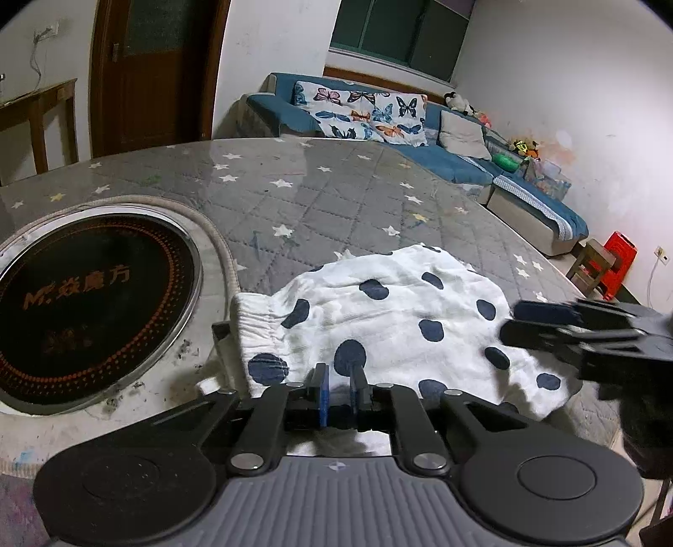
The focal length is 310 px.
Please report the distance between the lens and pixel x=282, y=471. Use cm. 6 cm
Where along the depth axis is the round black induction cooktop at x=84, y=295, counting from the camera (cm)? 19 cm
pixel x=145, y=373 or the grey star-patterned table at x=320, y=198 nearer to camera pixel x=145, y=373
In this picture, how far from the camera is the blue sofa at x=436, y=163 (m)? 1.97 m
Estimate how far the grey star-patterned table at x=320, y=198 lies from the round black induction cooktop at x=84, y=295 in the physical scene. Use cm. 28 cm
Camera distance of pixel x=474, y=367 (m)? 0.18 m
